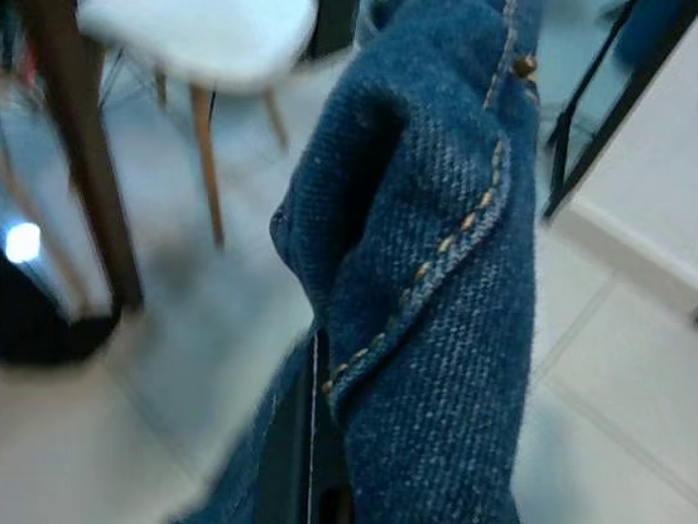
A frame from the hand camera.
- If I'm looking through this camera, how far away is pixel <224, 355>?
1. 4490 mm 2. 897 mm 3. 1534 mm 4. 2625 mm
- 2.
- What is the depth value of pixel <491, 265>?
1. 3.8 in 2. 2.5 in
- 2.
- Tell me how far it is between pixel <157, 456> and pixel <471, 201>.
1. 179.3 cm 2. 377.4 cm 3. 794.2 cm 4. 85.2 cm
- 4.
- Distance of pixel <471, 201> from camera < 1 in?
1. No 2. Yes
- 1.
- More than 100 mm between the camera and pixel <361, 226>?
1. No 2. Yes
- 1.
